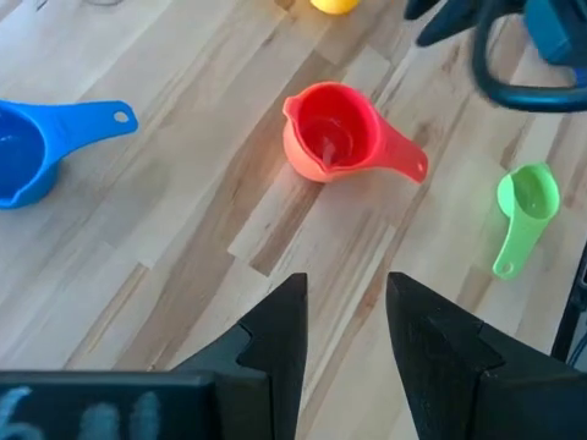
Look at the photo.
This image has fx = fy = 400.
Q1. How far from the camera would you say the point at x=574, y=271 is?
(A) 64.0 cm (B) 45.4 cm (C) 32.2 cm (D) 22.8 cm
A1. B

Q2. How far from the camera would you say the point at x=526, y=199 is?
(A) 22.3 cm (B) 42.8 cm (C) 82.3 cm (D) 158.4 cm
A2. B

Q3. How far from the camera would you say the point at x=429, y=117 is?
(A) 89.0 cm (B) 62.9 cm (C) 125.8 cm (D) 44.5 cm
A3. D

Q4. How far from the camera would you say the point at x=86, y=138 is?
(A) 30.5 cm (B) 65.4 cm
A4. A

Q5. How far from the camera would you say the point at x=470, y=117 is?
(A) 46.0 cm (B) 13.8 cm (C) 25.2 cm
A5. A

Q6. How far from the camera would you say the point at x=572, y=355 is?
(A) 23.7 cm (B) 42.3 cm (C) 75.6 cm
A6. B

